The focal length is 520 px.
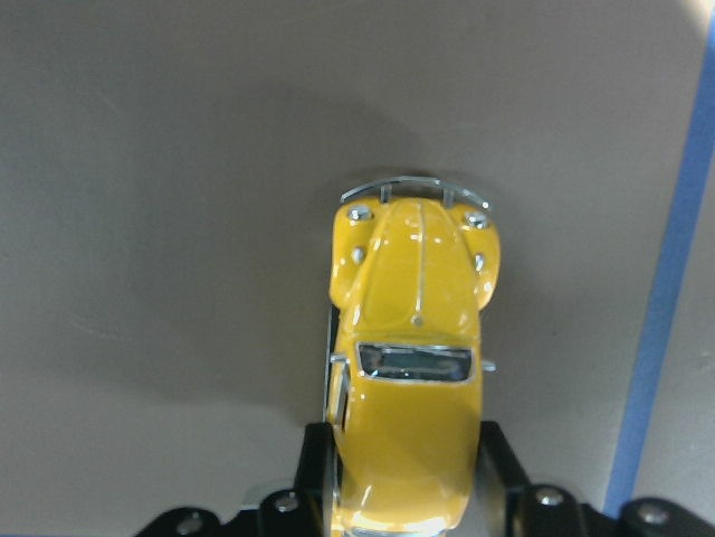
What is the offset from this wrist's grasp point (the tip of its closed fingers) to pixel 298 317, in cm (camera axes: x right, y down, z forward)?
(-3.2, -4.2, 0.7)

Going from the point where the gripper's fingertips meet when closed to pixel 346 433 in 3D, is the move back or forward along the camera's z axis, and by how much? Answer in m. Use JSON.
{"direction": "back", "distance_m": 0.029}

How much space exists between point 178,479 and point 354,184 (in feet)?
0.385

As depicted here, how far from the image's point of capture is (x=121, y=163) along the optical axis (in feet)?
0.499

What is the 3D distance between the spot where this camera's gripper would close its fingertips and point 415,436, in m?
0.034

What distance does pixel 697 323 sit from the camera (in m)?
0.181

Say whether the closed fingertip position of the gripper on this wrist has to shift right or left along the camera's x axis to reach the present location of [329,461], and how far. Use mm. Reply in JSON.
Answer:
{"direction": "left", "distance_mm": 20}

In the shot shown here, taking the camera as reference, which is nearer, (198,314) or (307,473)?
(307,473)

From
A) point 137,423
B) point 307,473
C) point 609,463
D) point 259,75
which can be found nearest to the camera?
point 307,473

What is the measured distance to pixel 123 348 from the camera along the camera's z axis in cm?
16.5

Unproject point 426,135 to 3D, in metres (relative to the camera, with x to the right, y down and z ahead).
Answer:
(0.020, -0.040, 0.158)

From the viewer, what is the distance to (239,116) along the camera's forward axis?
0.152 metres

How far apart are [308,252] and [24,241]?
85mm

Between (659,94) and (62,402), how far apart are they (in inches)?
8.44

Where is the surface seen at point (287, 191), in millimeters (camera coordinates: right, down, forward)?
(-23, -23, 158)

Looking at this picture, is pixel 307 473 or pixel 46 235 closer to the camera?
pixel 307 473

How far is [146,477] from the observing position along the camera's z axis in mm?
176

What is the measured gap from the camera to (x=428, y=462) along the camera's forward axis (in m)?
0.131

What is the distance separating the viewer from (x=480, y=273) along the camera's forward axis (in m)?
0.144

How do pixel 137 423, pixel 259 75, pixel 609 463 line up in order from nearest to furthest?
pixel 259 75 < pixel 137 423 < pixel 609 463

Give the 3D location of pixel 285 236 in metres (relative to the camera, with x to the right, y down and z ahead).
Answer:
(-0.024, -0.010, 0.161)

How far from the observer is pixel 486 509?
0.412 ft

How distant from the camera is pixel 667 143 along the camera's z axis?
0.542 ft

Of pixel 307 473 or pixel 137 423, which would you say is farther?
pixel 137 423

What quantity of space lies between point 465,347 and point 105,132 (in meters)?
0.119

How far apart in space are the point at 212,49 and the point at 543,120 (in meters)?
0.101

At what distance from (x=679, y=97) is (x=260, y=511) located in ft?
0.554
